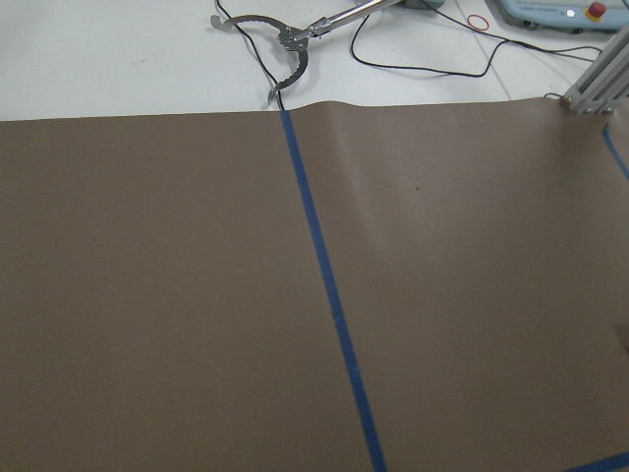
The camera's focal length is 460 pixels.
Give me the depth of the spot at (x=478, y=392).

382 millimetres.

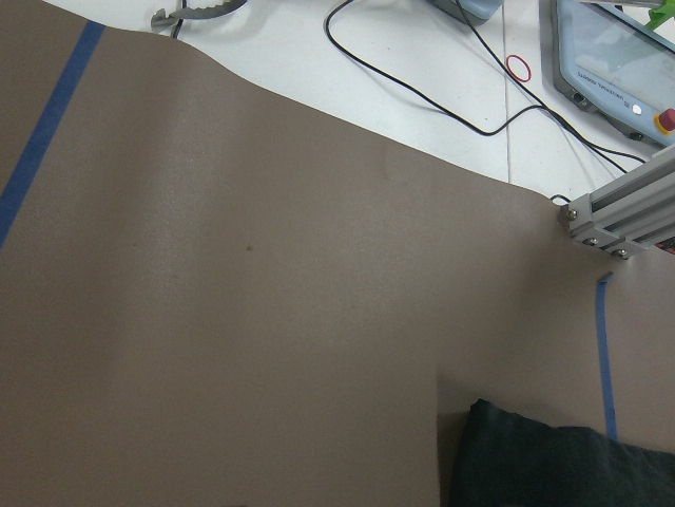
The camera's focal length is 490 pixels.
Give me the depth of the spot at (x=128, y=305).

246 millimetres.

